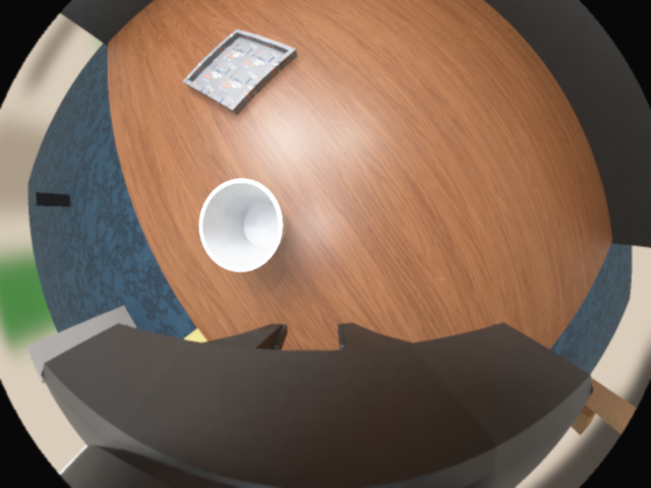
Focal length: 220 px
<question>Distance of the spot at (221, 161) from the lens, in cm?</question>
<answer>25.7 centimetres</answer>
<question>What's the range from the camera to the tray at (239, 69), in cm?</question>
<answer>24.2 centimetres</answer>
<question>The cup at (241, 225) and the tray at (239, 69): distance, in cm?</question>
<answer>24.6 centimetres</answer>
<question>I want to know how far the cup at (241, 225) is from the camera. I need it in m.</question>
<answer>0.254 metres</answer>
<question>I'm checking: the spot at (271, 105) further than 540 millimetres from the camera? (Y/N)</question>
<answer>N</answer>
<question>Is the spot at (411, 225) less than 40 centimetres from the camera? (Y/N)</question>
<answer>Y</answer>
